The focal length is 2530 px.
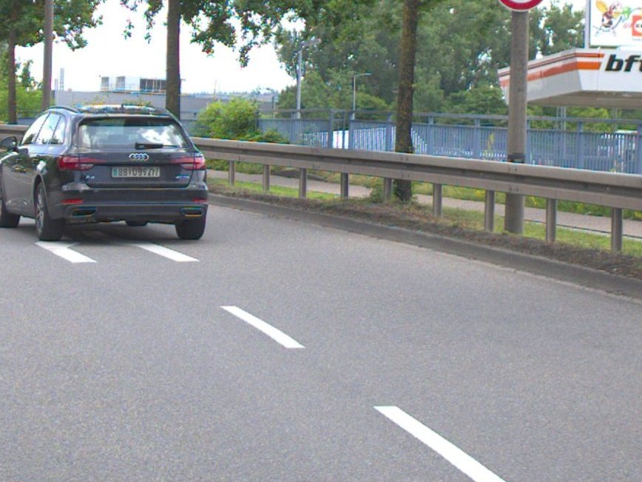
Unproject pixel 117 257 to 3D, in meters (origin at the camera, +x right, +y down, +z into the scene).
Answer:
(-2.00, 0.16, 24.83)

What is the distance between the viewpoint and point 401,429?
12.6 metres

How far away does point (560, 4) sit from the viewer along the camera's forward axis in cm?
2619

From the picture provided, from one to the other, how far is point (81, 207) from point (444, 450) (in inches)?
571

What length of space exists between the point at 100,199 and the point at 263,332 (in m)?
8.45

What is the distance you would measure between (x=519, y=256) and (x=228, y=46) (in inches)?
927

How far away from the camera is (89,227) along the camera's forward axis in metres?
25.9

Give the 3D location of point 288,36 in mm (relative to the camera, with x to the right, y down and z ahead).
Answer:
(-515, -3237, 40428)

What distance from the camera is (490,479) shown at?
10933 mm

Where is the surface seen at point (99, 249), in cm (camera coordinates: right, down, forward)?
(-227, 9, 2593)

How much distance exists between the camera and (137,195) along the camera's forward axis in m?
25.4

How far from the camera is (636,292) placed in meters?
20.3

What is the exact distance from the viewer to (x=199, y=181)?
2562cm

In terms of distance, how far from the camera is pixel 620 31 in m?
51.2

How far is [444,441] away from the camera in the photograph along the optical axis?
12.1m
